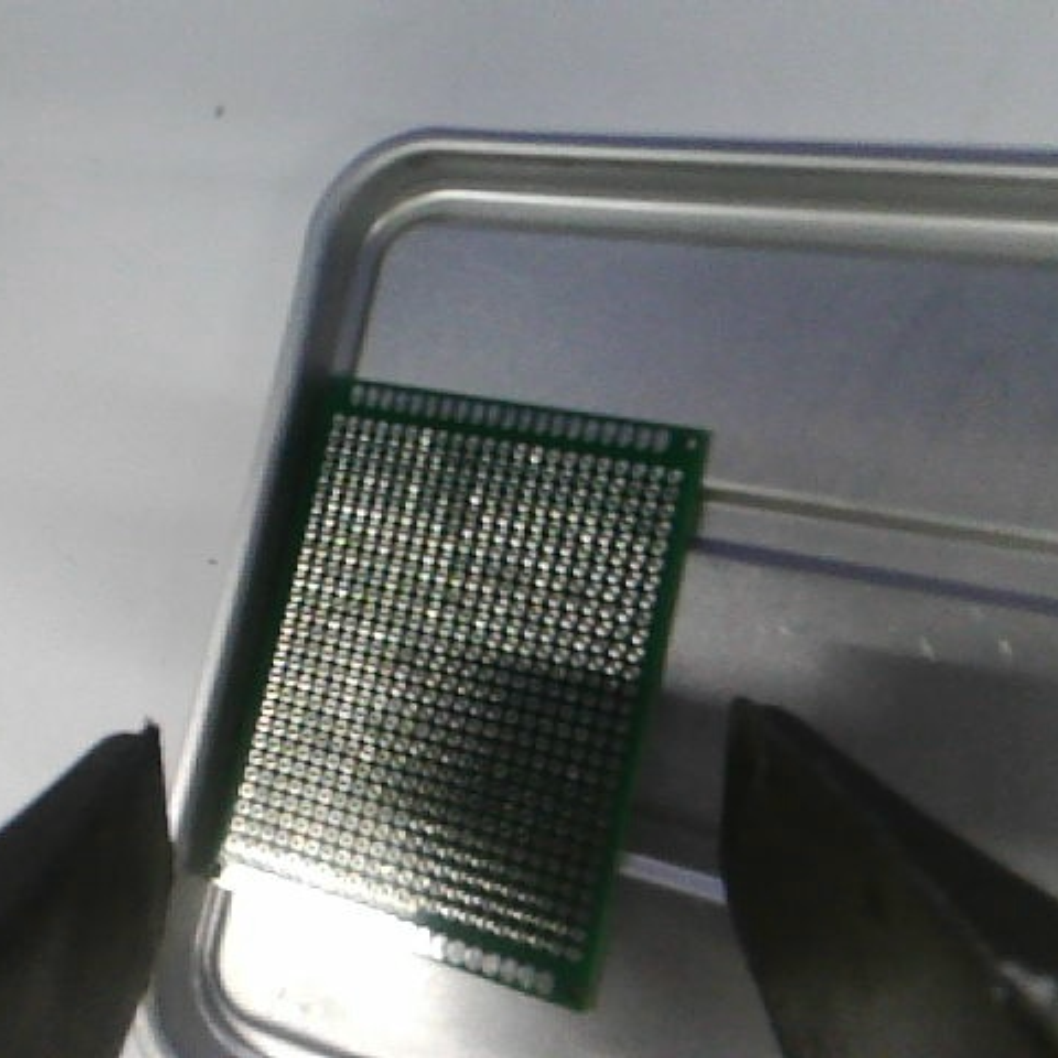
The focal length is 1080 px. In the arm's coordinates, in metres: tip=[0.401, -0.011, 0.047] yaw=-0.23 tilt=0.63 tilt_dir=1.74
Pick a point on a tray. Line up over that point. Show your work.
Tray: pixel (893, 329)
Where the gripper would land: (527, 784)
Error right in the picture ~ 0.054 m
Error up in the picture ~ 0.061 m
Picture right, in the arm's axes = (cos(yaw), sin(yaw)) = (cos(-0.23), sin(-0.23)) = (0.974, -0.228)
Picture up, in the arm's axes = (-sin(yaw), cos(yaw)) = (0.228, 0.974)
Move = error right * picture right + error up * picture up = 0.054 * (0.974, -0.228) + 0.061 * (0.228, 0.974) = (0.067, 0.047) m
New position = tip + move = (0.401, -0.011) + (0.067, 0.047) = (0.468, 0.036) m
Length of the move = sqrt(0.067**2 + 0.047**2) = 0.082 m
Lined up before the move (within 0.02 m)? 0.082 >= 0.02, so no
